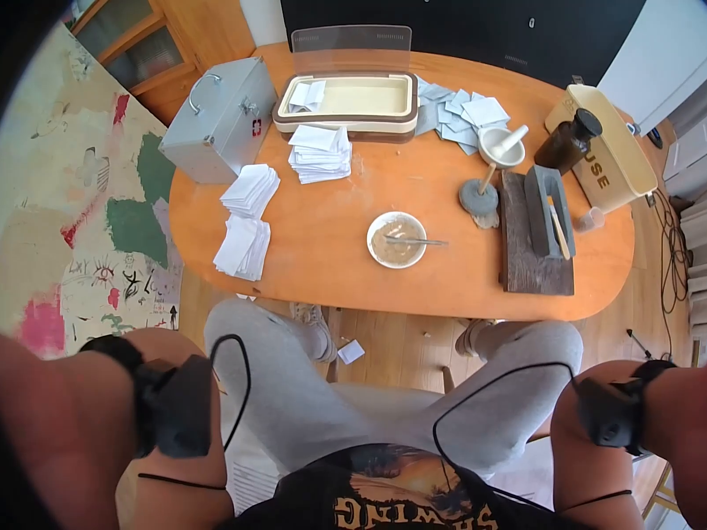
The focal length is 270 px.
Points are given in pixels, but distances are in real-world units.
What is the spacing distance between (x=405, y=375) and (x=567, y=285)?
78.3cm

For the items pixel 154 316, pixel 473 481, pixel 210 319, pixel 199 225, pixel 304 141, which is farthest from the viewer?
pixel 154 316

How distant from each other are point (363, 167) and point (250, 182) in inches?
8.40

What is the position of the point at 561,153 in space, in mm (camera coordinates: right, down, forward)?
(406, -232, 388)

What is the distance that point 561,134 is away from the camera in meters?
0.359

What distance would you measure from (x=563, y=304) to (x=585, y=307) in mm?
61

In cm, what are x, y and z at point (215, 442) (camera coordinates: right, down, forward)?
(-14.6, 17.3, 20.3)

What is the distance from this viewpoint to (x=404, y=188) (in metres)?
0.474

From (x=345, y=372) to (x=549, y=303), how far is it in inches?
33.27

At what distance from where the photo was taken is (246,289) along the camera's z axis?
1.529 ft

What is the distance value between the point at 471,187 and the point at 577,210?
0.930 feet

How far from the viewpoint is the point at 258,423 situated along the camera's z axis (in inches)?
14.82

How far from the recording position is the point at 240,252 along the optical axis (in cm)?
42.3

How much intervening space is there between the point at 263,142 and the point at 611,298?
0.844m

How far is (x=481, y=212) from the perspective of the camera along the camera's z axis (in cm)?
43.2

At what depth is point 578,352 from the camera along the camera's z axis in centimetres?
30.4

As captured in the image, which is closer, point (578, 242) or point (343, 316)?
point (578, 242)

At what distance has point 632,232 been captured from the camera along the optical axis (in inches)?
15.95

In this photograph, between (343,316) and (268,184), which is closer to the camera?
(268,184)

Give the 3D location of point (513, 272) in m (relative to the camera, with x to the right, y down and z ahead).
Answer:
(0.259, 0.011, 0.387)

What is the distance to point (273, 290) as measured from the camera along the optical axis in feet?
1.513

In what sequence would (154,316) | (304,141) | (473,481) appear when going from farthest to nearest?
(154,316) → (304,141) → (473,481)

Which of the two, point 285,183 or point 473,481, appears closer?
point 473,481
